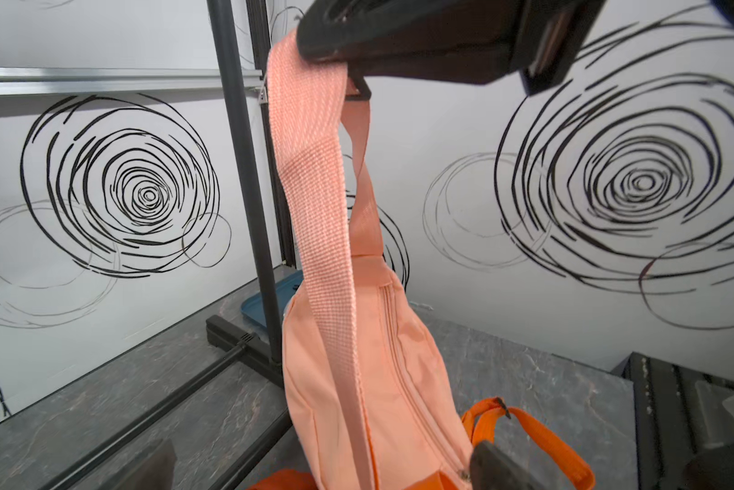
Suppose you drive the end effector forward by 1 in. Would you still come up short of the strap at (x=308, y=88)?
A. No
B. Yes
B.
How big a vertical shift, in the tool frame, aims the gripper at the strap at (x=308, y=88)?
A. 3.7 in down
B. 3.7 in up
B.
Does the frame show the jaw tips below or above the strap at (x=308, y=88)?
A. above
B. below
B.
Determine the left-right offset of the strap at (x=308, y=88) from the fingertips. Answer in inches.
0.2 in left
